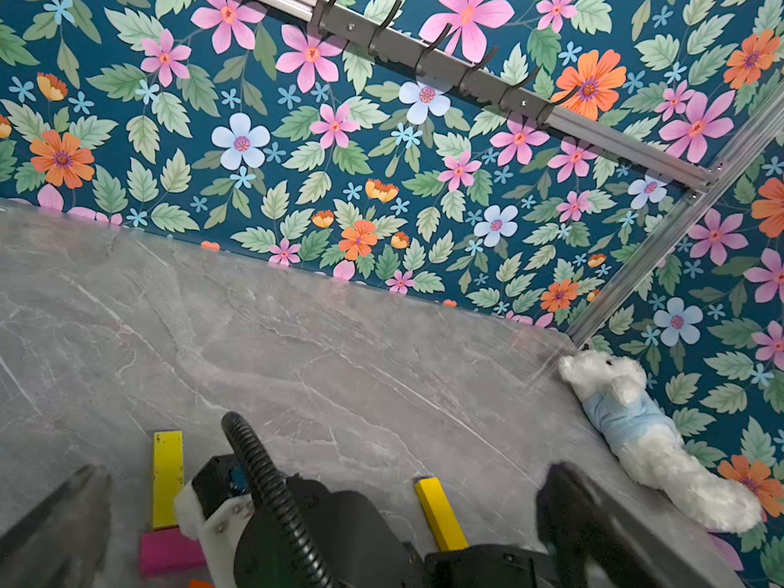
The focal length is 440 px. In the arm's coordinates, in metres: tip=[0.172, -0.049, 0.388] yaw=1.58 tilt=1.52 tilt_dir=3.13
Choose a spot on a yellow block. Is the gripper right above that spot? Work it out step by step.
Yellow block: pixel (169, 460)
Going straight down, the gripper lands: below the image
Error right in the image ≈ -0.035 m
Error up in the image ≈ 0.225 m
Image right, in the arm's axes = (cos(yaw), sin(yaw)) = (cos(1.58), sin(1.58)) = (-0.009, 1.000)
Image up, in the arm's axes = (-sin(yaw), cos(yaw)) = (-1.000, -0.009)
Move = error right * image right + error up * image up = -0.035 * (-0.009, 1.000) + 0.225 * (-1.000, -0.009) = (-0.225, -0.037) m
Goal = tip + move = (0.172, -0.049) + (-0.225, -0.037) = (-0.053, -0.086) m
Distance to move = sqrt((-0.225)^2 + (-0.037)^2) = 0.228 m
Lined up (within 0.02 m)? 0.228 >= 0.02, so no
